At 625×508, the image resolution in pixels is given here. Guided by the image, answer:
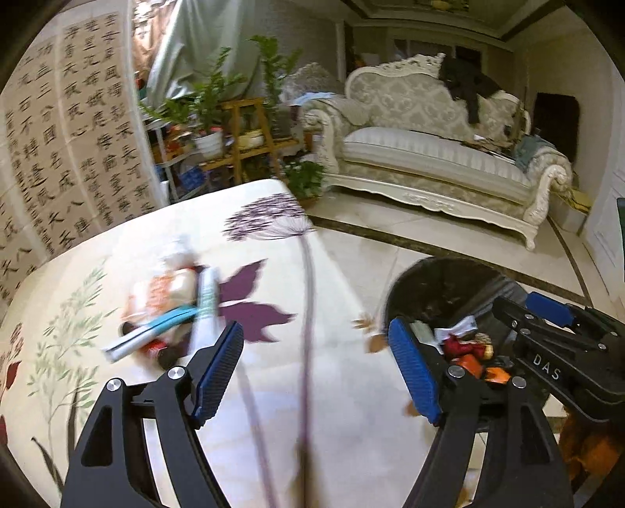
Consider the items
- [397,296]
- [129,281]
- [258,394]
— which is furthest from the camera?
[397,296]

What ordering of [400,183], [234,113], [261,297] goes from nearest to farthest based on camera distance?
1. [261,297]
2. [234,113]
3. [400,183]

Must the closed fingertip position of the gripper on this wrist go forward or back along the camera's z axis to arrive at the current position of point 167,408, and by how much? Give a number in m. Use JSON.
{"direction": "back", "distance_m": 0.078}

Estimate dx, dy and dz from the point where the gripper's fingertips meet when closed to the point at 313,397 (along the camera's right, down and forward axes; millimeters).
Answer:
(-1, 54, 10)

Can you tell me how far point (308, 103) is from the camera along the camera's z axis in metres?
1.33

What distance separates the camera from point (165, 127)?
1136 millimetres

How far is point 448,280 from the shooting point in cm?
35.7

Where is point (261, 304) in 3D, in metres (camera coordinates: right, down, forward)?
(-0.047, 0.037, 0.203)

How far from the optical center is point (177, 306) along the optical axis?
0.644ft

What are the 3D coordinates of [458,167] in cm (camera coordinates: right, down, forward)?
(82.0, -54.6, 111.7)

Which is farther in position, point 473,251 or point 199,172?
point 199,172

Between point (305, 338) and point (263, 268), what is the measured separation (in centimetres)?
9.2

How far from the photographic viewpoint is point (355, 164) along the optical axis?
4.733ft

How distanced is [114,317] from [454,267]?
0.48 metres

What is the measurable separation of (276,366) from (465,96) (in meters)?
2.08

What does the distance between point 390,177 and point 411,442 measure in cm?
149.2

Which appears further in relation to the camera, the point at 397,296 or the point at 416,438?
the point at 397,296

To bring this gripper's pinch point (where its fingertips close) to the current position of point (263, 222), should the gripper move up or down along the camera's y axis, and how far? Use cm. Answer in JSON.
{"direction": "up", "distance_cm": 8.7}

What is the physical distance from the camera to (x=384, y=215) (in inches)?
57.34

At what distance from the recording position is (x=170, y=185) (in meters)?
1.09

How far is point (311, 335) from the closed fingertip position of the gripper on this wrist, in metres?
0.05

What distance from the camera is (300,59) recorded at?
2.54 metres

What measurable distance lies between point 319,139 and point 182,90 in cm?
94.0

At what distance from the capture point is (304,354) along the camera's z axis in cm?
16.6

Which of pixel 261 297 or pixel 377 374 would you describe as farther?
pixel 261 297

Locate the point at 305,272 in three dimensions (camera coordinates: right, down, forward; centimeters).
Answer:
(-0.9, 0.9, 22.9)

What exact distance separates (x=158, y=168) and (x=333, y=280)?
1.23 metres
